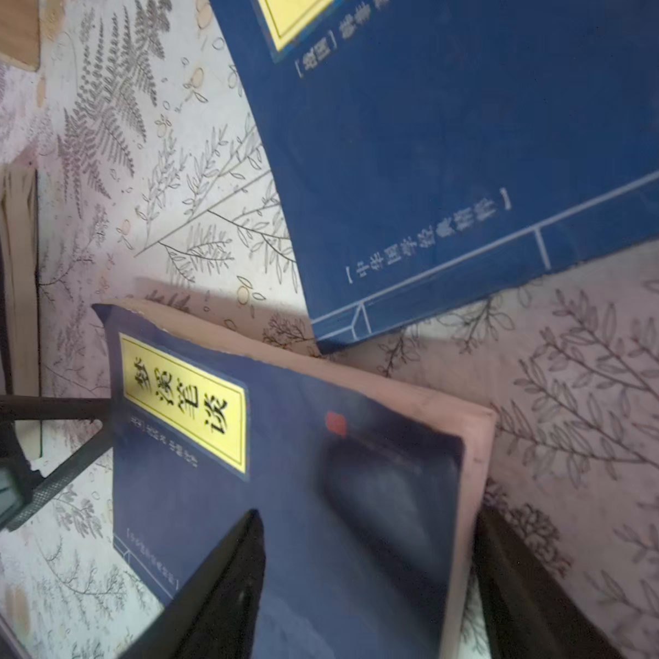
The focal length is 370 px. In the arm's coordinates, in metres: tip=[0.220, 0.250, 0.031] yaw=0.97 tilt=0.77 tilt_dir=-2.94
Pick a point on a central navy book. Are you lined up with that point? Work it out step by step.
Central navy book: at (305, 485)
Spot straight below the gripper: (374, 526)
Offset right in the picture: about -0.025 m
Offset up in the picture: about 0.005 m
Picture right, in the arm's axes = (cos(yaw), sin(yaw)) = (cos(0.97), sin(0.97)) = (0.565, 0.825)
Picture up, in the arm's axes = (-sin(yaw), cos(yaw)) = (-0.825, 0.565)
Move = offset right * picture right + offset up * picture up = -0.025 * (0.565, 0.825) + 0.005 * (-0.825, 0.565) = (-0.018, -0.018) m
Goal = tip + move = (0.220, 0.250) + (-0.018, -0.018) = (0.202, 0.232) m
Distance to move = sqrt((-0.018)^2 + (-0.018)^2) = 0.025 m
Lined up (within 0.02 m)? 0.025 >= 0.02, so no
